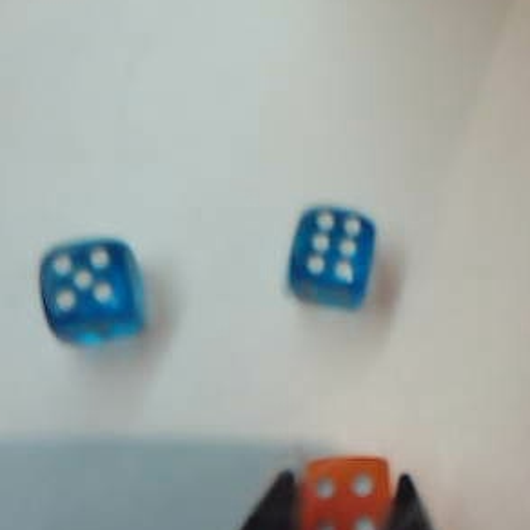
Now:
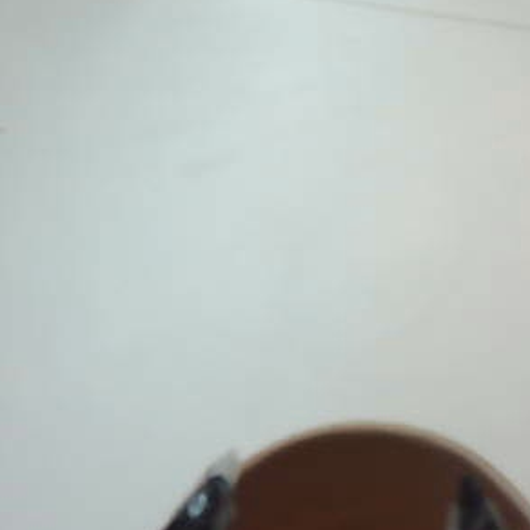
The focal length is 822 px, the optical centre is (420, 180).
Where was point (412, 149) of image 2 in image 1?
out of view
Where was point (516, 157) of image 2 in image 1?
out of view
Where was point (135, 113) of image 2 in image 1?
out of view
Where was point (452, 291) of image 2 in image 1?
out of view
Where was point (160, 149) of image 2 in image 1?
out of view
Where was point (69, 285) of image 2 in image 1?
out of view
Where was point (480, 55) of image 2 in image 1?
out of view
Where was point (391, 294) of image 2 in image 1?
out of view
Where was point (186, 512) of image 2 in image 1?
on the gripper
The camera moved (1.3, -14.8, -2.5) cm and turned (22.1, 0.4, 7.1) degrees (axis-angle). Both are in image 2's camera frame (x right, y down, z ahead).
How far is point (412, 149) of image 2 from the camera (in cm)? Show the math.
Same point in image 1: out of view, so can't triangulate
Depth ≈ 37.6 cm
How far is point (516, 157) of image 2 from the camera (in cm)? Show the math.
Same point in image 1: out of view, so can't triangulate
Depth ≈ 37.4 cm
